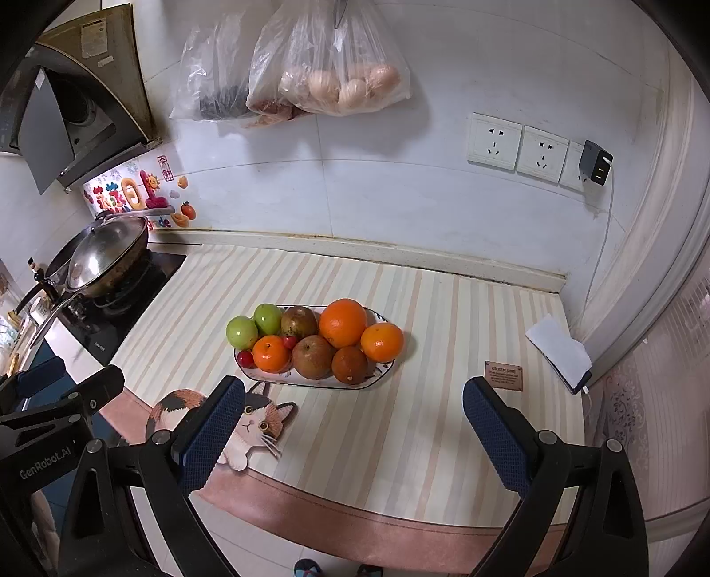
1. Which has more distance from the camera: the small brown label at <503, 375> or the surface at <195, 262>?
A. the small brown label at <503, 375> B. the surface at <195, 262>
B
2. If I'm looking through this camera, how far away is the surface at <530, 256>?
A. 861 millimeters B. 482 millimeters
B
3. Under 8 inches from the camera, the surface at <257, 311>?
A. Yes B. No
B
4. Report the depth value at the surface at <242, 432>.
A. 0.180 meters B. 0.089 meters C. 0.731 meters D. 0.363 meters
D
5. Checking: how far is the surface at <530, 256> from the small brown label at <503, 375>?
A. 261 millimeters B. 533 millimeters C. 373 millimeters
A
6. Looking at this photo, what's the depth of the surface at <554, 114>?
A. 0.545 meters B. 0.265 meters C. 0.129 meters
B
